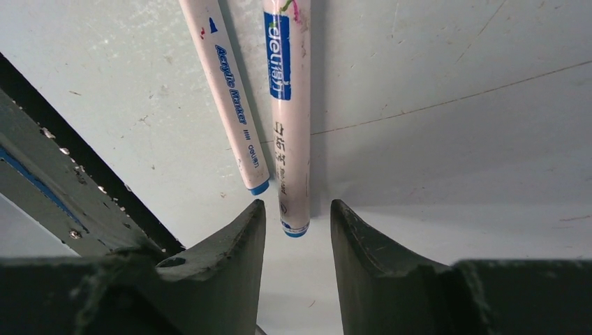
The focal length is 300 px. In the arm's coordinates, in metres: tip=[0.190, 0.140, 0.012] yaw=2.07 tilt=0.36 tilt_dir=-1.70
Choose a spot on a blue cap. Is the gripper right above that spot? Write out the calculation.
Blue cap: at (255, 191)
Spot straight below the gripper: (297, 203)
Gap right in the image ≈ -0.019 m
Gap up in the image ≈ 0.006 m
Image right, in the arm's axes = (cos(yaw), sin(yaw)) = (cos(2.07), sin(2.07)) = (-0.479, 0.878)
Image up, in the arm's axes = (-sin(yaw), cos(yaw)) = (-0.878, -0.479)
Move = gap right · image right + gap up · image up = -0.019 · (-0.479, 0.878) + 0.006 · (-0.878, -0.479) = (0.004, -0.020) m
New position = tip + move = (0.190, 0.140) + (0.004, -0.020) = (0.194, 0.120) m
Length of the move = √(0.004² + (-0.020)²) = 0.02040 m
Lined up (within 0.02 m)? 0.02040 ≥ 0.02, so no
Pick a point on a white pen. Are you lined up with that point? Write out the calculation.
White pen: at (202, 13)
Spot straight below the gripper: (297, 203)
Gap right in the image ≈ -0.030 m
Gap up in the image ≈ 0.086 m
Image right, in the arm's axes = (cos(yaw), sin(yaw)) = (cos(2.07), sin(2.07)) = (-0.479, 0.878)
Image up, in the arm's axes = (-sin(yaw), cos(yaw)) = (-0.878, -0.479)
Move = gap right · image right + gap up · image up = -0.030 · (-0.479, 0.878) + 0.086 · (-0.878, -0.479) = (-0.061, -0.068) m
New position = tip + move = (0.190, 0.140) + (-0.061, -0.068) = (0.129, 0.072) m
Length of the move = √((-0.061)² + (-0.068)²) = 0.091 m
Lined up (within 0.02 m)? 0.091 ≥ 0.02, so no
